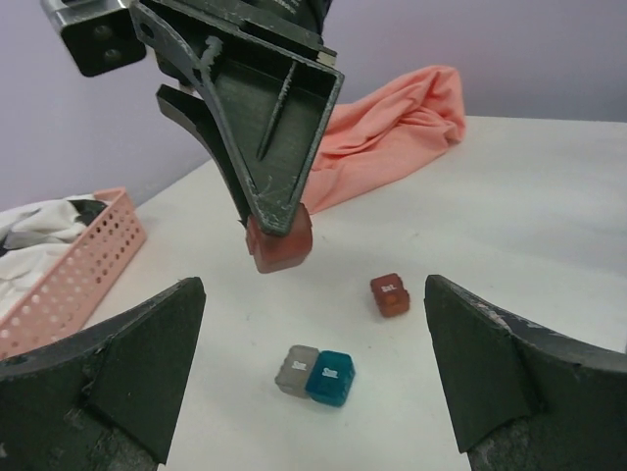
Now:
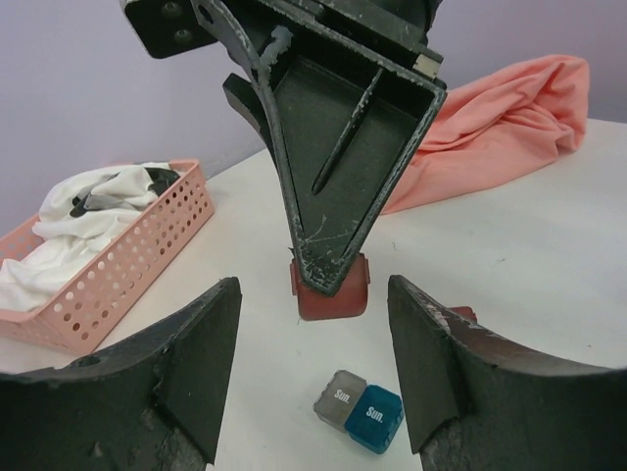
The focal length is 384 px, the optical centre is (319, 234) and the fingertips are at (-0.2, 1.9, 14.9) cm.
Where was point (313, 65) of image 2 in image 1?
[240, 65]
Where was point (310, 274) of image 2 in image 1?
[267, 220]
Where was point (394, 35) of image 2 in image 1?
[299, 39]
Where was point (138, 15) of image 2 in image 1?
[72, 36]
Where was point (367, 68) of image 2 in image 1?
[284, 63]
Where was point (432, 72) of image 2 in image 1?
[331, 63]
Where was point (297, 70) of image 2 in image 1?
[228, 70]
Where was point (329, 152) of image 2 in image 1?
[265, 128]
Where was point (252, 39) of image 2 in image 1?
[191, 47]
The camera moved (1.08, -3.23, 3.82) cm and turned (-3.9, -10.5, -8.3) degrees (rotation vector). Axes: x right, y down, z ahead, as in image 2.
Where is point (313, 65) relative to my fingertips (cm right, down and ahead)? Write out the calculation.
Match in image 1: (240, 65)
Lens distortion: small
Corrected for the turn = (240, 65) rotated by (3.9, 10.5, 8.3) degrees = (337, 31)
Parallax in y = 31 - 65 = -34 px
Pixels from centre = 31 - 234 = -203 px
Depth = (focal length · move down - pixels from centre · move ahead) / parallax = (384 · (-3.23) - (-203) · 3.82) / (-34) = (-1240.32 - (-775.46)) / (-34) = -464.86 / (-34) = 13.7 cm
Right of the camera = (x - centre x) · depth / focal length = (313 - 319) · 13.7 / 384 = -0.2 cm
Down from the camera = (y - centre y) · depth / focal length = (65 - 234) · 13.7 / 384 = -6.0 cm
From the fingertips = (right, down, depth) - fingertips = (-0.2, -6.0, 13.7) - (-0.2, 1.9, 14.9) = (0.0, -7.9, -1.2) cm
Is that point where the fingertips would close? no
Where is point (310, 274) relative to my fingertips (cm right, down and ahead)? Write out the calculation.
Match in image 1: (267, 220)
Lens distortion: small
Corrected for the turn = (267, 220) rotated by (3.9, 10.5, 8.3) degrees = (342, 192)
Parallax in y = 192 - 274 = -82 px
Pixels from centre = 192 - 234 = -42 px
Depth = (focal length · move down - pixels from centre · move ahead) / parallax = (384 · (-3.23) - (-42) · 3.82) / (-82) = (-1240.32 - (-160.44)) / (-82) = -1079.88 / (-82) = 13.2 cm
Right of the camera = (x - centre x) · depth / focal length = (310 - 319) · 13.2 / 384 = -0.3 cm
Down from the camera = (y - centre y) · depth / focal length = (274 - 234) · 13.2 / 384 = 1.4 cm
From the fingertips = (right, down, depth) - fingertips = (-0.3, 1.4, 13.2) - (-0.2, 1.9, 14.9) = (-0.1, -0.5, -1.7) cm
Is that point where the fingertips would close? maybe
